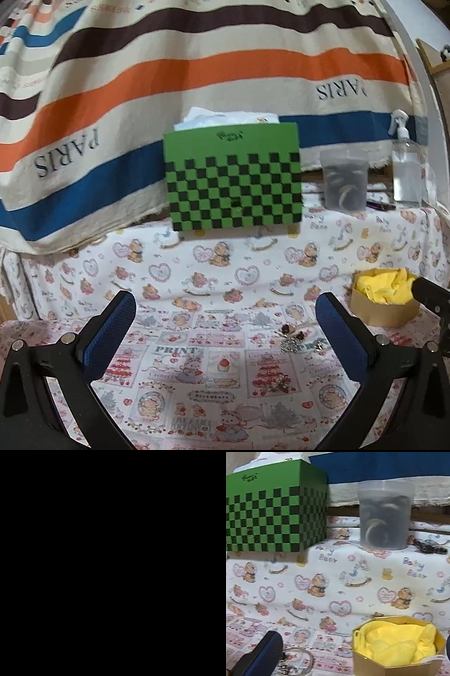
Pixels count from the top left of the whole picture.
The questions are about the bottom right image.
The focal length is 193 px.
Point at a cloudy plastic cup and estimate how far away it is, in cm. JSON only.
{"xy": [385, 515], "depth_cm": 27.4}
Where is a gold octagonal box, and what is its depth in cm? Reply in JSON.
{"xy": [395, 674], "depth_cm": 18.6}
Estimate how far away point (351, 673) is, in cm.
22.7
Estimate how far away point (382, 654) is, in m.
0.201
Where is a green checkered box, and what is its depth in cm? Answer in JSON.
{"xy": [270, 510], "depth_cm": 24.0}
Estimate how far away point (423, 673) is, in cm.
18.9
